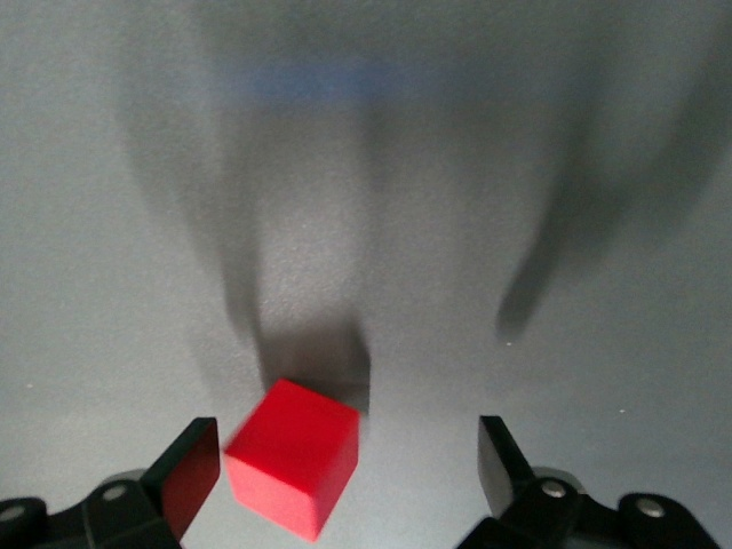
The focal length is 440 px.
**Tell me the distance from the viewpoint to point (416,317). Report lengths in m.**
0.15

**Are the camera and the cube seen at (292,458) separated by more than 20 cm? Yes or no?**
No

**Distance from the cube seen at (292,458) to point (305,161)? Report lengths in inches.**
4

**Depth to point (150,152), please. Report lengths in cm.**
12

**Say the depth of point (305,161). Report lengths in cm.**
12

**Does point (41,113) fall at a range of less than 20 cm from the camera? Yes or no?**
Yes

